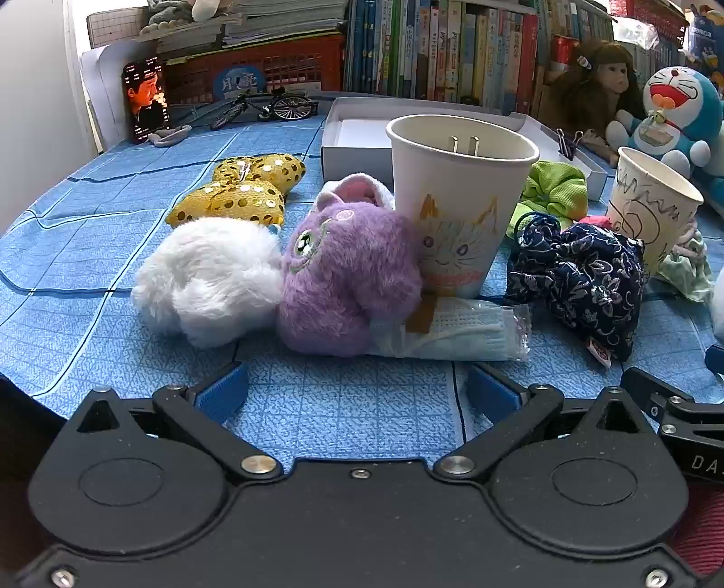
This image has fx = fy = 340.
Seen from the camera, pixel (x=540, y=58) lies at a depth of 47.3 cm.
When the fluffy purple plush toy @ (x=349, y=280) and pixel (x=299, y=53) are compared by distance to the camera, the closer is the fluffy purple plush toy @ (x=349, y=280).
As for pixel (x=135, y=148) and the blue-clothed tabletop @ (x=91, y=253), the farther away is pixel (x=135, y=148).
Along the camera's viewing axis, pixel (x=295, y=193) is 27.9 cm out.
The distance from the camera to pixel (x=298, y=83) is 51.3 cm.
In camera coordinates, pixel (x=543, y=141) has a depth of 39.4 cm.
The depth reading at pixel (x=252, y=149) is 36.3 cm.
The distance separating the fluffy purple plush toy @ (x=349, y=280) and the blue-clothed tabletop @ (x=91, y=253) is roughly 24.0 cm.
